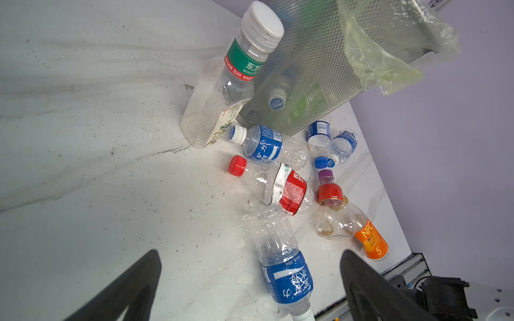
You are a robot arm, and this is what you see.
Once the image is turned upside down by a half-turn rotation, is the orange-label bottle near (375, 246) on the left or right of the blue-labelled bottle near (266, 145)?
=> left
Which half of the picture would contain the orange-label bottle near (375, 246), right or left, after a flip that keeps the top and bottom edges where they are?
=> left
